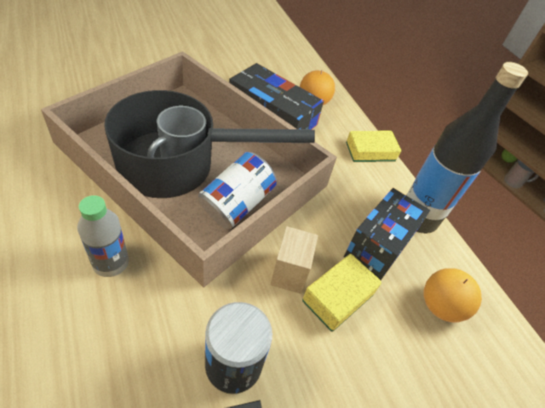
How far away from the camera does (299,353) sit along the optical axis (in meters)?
0.561

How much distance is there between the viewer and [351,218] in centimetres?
72.3

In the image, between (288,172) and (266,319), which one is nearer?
(266,319)

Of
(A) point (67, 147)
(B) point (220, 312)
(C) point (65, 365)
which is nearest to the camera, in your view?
(B) point (220, 312)

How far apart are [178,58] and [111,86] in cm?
15.3

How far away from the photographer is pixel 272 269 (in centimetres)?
63.8

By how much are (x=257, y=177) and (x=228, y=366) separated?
0.957 ft

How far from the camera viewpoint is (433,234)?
0.724m

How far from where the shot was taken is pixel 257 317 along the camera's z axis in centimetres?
46.9

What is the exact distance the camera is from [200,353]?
544mm

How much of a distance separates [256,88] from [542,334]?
1.341 metres

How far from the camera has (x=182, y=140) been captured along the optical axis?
2.205ft

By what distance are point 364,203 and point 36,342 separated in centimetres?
54.4

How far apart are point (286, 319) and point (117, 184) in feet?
1.042

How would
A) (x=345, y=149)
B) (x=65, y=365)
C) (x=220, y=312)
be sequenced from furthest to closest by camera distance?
1. (x=345, y=149)
2. (x=65, y=365)
3. (x=220, y=312)

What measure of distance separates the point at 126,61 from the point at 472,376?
2.927 ft

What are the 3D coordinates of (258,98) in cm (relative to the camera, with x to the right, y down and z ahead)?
(-2.7, -20.7, 81.0)

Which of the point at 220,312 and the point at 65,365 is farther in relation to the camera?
the point at 65,365

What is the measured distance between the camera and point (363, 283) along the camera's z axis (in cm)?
59.6

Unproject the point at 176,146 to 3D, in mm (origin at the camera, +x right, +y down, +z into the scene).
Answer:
(-157, -94, 682)

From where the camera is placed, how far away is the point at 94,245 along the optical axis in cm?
53.1

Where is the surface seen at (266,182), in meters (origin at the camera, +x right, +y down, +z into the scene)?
(-0.010, -0.034, 0.645)
